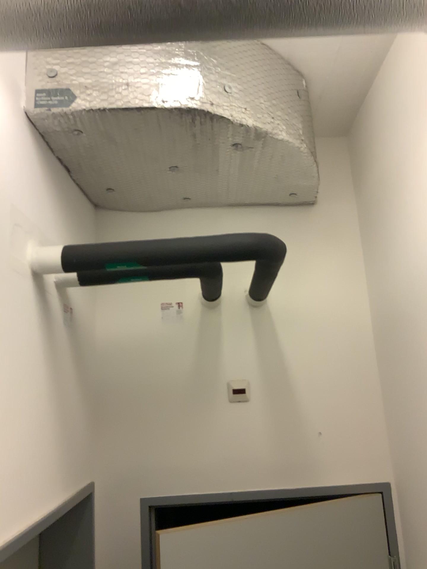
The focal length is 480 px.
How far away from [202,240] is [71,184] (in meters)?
0.73

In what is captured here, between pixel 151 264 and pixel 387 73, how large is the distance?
1.10 meters

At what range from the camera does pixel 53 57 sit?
4.72ft

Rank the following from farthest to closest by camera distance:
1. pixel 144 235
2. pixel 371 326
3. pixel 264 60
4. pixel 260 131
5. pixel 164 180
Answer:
pixel 144 235
pixel 371 326
pixel 164 180
pixel 264 60
pixel 260 131

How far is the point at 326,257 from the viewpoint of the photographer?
2.14 meters

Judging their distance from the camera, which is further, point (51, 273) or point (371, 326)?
point (371, 326)

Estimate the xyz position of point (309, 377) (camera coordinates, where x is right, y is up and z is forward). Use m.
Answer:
(0.41, -0.42, 2.02)

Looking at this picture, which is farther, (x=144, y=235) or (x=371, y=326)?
(x=144, y=235)

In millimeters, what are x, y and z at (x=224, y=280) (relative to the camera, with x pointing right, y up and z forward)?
(52, -7, 2053)

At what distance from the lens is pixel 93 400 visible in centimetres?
194

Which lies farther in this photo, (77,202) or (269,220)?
(269,220)

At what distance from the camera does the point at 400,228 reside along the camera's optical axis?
1690 mm

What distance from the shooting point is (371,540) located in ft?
5.97

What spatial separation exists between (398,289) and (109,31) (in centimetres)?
139

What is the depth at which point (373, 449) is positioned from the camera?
195cm

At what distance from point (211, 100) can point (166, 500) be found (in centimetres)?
146

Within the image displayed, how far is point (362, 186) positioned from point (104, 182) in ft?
3.59

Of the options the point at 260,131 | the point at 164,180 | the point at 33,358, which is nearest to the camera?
the point at 33,358

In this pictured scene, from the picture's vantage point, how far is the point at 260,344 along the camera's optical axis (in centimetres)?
204

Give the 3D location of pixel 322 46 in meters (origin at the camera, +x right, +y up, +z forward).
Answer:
(0.39, 0.83, 1.70)

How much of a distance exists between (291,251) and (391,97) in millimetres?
747

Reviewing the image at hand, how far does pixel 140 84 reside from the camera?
1411mm

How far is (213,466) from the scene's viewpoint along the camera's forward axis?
192 cm
